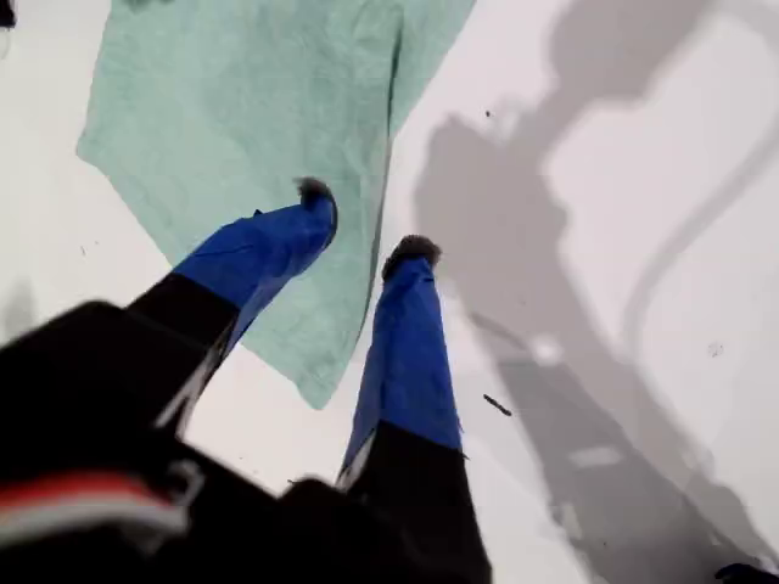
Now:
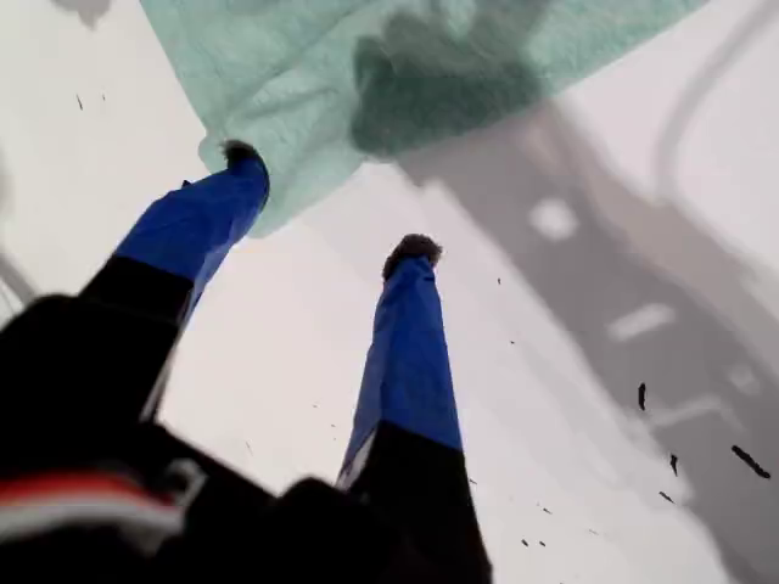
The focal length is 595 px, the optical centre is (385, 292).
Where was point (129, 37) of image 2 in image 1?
[121, 193]
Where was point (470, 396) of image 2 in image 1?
[329, 400]
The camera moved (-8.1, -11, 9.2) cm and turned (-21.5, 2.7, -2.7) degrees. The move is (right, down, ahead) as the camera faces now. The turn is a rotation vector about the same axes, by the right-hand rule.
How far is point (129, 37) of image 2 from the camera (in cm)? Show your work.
In image 1: (121, 193)
Lens distortion: small
Without the rotation = (121, 193) rotated by (21.5, -2.7, 2.7) degrees = (53, -87)
Shift in y = -87 - 37 = -124 px
Pixels from centre = -87 - 292 = -379 px
Depth = (focal length * move down - pixels from centre * move ahead) / shift = (595 * (-11) - (-379) * 9.2) / (-124) = (-6545 - (-3486.8)) / (-124) = -3058.2 / (-124) = 24.7 cm
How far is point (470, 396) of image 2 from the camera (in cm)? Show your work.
In image 1: (329, 400)
Lens distortion: small
Without the rotation = (329, 400) rotated by (21.5, -2.7, 2.7) degrees = (300, 171)
Shift in y = 171 - 396 = -225 px
Pixels from centre = 171 - 292 = -121 px
Depth = (focal length * move down - pixels from centre * move ahead) / shift = (595 * (-11) - (-121) * 9.2) / (-225) = (-6545 - (-1113.2)) / (-225) = -5431.8 / (-225) = 24.1 cm
